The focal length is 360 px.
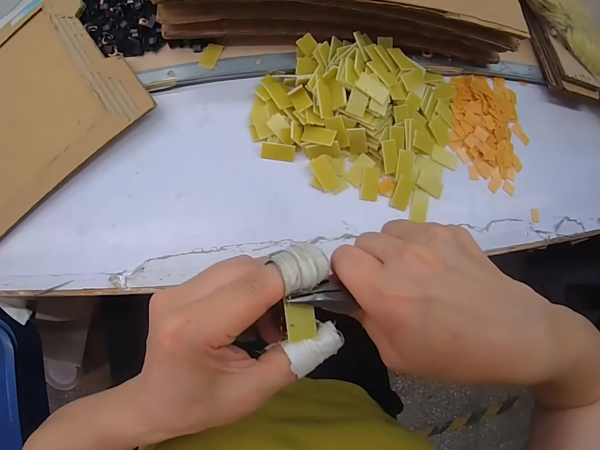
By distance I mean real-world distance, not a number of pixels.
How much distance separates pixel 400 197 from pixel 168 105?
0.223 metres

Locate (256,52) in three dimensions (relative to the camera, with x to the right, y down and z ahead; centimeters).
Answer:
(-3.5, -16.4, 31.5)

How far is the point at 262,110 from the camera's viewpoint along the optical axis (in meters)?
0.305

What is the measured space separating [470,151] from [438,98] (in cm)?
6.0

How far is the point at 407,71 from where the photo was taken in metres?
0.301

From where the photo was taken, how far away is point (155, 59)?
0.306 m

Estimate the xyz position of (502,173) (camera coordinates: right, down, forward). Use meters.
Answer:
(0.210, -0.051, 0.325)

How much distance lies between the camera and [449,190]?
0.319 metres

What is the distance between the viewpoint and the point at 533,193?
33.0cm

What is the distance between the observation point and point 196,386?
0.147m

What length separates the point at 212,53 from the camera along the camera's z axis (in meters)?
0.307

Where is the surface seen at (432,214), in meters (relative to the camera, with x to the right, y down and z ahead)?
(0.122, -0.009, 0.315)

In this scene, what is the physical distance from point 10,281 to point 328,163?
0.328 m

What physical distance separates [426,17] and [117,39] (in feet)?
0.971

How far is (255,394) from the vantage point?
15.6 cm

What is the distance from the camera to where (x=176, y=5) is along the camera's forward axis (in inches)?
10.21
